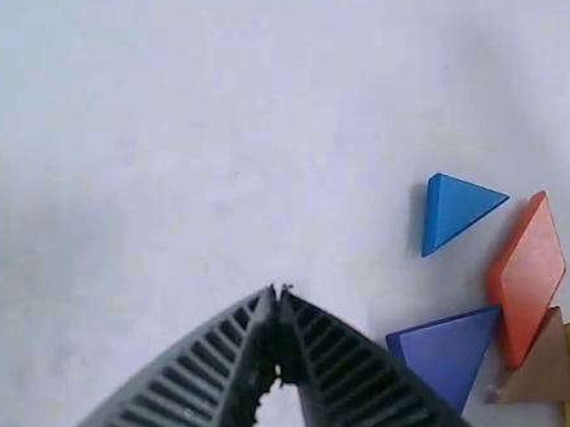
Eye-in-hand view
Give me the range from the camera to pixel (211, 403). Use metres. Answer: 0.096 meters
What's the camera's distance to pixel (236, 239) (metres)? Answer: 0.201 meters
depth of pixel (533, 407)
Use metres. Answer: 0.214 meters
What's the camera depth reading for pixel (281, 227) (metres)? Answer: 0.206 meters
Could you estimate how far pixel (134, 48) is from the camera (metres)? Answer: 0.211 meters
